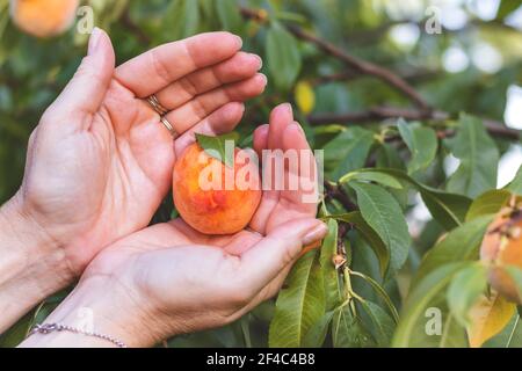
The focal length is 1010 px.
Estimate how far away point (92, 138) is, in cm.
65.7
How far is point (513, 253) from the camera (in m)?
0.556
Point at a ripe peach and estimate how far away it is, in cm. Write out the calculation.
Pixel: (216, 197)
Edges: (174, 169), (254, 211)
Span in the image = √((254 - 174)² + (211 - 169)²) = 90 px
Physical span ≈ 5.8 cm
Distance from the camera = focal length × physical span / span in the image = 1010 × 5.8 / 90 = 65.1 cm
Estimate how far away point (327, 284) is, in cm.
61.5
